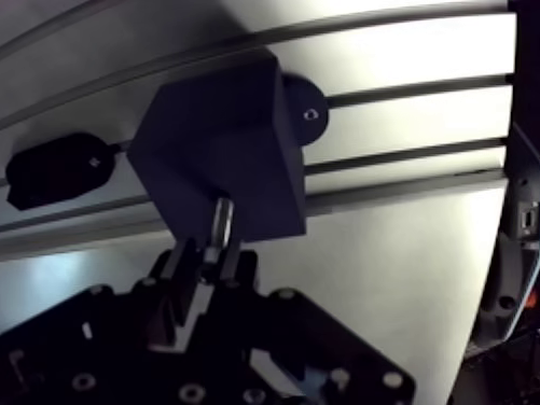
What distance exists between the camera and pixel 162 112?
0.213m

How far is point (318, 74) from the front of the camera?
0.233 metres

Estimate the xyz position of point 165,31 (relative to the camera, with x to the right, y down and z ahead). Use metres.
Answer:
(-0.060, -0.098, 0.217)

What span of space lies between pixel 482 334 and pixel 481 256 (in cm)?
16.5

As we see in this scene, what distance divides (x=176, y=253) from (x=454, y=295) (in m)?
0.305

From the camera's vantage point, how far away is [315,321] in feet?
0.375

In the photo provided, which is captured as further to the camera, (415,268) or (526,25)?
(526,25)

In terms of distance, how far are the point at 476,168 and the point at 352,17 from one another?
0.144 metres

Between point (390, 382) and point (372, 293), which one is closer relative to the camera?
point (390, 382)

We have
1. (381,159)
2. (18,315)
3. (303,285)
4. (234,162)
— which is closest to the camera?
(234,162)

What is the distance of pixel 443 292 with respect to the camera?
0.359 meters

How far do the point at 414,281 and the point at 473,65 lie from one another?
8.00 inches

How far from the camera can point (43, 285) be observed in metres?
0.393

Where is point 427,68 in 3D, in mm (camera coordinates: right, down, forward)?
(93, -80, 224)

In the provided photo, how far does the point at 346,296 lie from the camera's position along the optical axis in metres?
0.371

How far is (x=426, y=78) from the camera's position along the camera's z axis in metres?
0.228

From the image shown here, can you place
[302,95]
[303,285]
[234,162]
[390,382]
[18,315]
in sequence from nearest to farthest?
[390,382] < [234,162] < [302,95] < [303,285] < [18,315]

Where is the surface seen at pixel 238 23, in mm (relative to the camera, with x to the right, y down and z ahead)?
(-18, -99, 213)

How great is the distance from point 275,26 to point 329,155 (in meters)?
0.096

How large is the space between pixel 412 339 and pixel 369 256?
0.544 feet

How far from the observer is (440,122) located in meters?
0.249

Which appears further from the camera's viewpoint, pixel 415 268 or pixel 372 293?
pixel 372 293

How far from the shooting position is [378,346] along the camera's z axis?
43.8 centimetres
